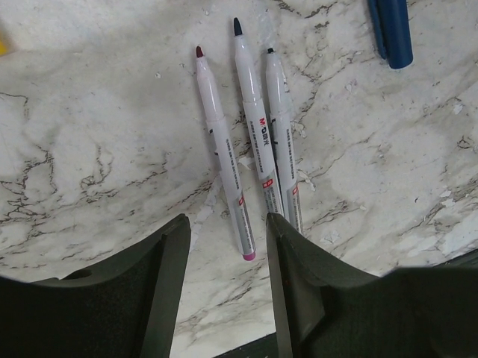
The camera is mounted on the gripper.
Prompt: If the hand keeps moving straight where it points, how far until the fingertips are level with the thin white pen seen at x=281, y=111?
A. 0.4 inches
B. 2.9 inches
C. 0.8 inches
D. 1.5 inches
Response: D. 1.5 inches

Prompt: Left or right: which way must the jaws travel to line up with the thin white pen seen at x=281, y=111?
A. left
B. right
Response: B. right

